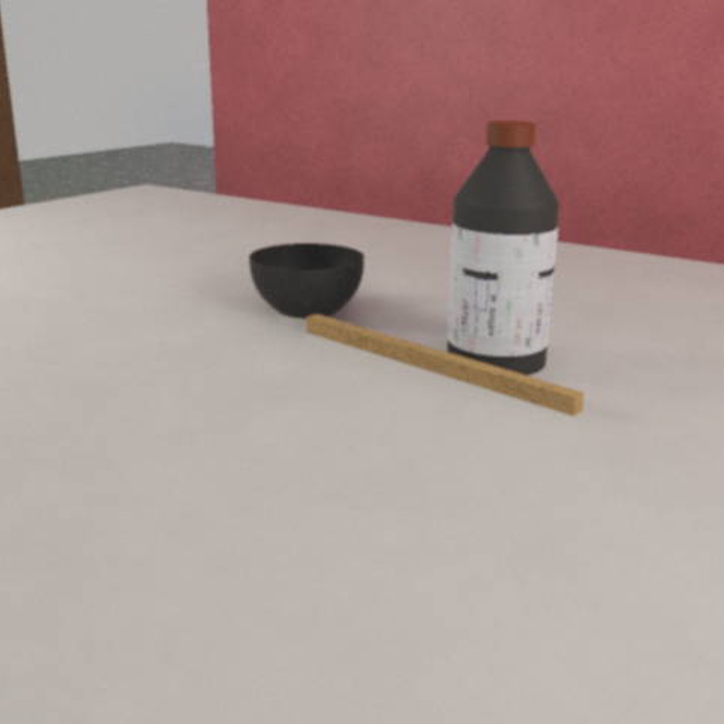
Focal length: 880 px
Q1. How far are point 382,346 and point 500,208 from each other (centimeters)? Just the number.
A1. 13

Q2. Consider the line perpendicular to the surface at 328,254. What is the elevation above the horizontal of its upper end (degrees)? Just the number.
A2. 5

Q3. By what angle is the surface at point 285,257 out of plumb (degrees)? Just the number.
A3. 7

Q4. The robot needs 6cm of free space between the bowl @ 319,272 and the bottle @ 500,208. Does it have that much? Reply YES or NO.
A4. YES

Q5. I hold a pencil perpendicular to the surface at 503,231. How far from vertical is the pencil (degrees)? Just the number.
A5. 89

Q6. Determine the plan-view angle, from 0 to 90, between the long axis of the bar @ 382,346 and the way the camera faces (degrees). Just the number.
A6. 48

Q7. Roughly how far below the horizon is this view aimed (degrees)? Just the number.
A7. 20

